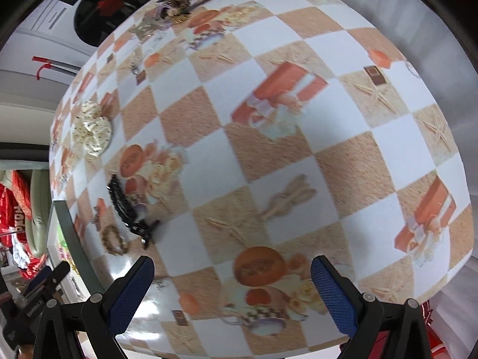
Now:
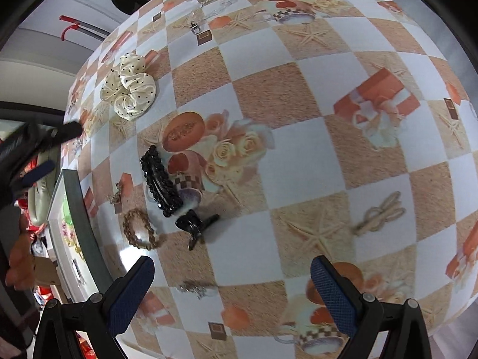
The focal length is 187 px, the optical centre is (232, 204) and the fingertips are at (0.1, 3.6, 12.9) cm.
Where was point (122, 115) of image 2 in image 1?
[91, 153]
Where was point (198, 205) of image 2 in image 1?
[145, 215]
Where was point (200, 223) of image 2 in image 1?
[147, 228]
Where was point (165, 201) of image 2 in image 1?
[126, 215]
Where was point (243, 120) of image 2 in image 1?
[167, 145]
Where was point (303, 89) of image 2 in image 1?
[208, 107]
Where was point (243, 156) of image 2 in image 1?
[169, 173]
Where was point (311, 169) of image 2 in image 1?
[216, 173]
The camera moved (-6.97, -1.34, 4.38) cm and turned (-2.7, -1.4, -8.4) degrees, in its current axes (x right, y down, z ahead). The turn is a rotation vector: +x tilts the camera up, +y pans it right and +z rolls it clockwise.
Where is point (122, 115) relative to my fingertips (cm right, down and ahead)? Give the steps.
Match in image 1: (91, 153)
Lens distortion: too large to triangulate
Estimated depth ≈ 19.5 cm
Right of the camera ≈ -14.4 cm
Down from the camera ≈ -11.7 cm
From the fingertips = (right, down, depth) - fingertips = (-14.4, -11.7, 19.5) - (0.1, 3.6, 12.9) = (-14.5, -15.3, 6.6) cm
Is that point where the fingertips would close? no
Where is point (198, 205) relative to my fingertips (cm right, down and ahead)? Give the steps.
Match in image 1: (145, 215)
Lens distortion: too large to triangulate
Estimated depth ≈ 17.7 cm
Right of the camera = (x - centre x) × depth / focal length = (198 - 232) × 17.7 / 187 = -3.2 cm
Down from the camera = (y - centre y) × depth / focal length = (205 - 204) × 17.7 / 187 = 0.1 cm
From the fingertips = (right, down, depth) - fingertips = (-3.2, 0.1, 17.7) - (0.1, 3.6, 12.9) = (-3.3, -3.5, 4.8) cm
Is that point where the fingertips would close? no
